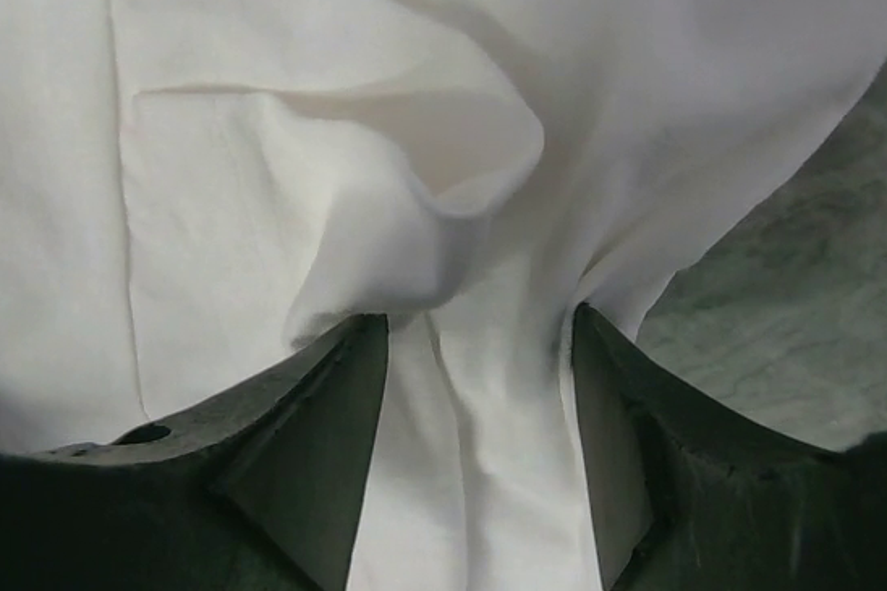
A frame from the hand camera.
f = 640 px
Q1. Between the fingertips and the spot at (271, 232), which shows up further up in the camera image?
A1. the spot at (271, 232)

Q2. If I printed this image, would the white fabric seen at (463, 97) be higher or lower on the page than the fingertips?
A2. higher

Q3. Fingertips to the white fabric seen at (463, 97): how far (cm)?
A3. 5 centimeters

